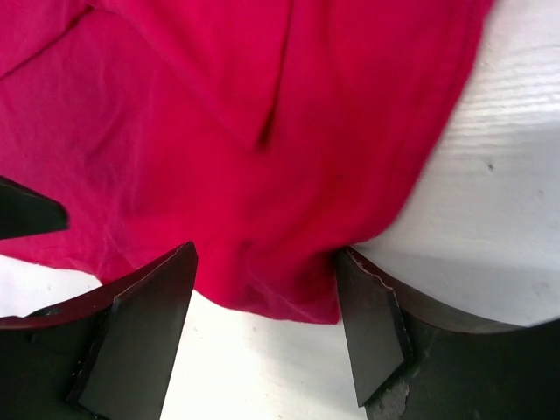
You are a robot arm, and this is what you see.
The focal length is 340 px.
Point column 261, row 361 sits 0.188 m from the camera.
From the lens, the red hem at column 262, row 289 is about 0.163 m away.
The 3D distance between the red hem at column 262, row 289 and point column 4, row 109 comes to 0.378 m.
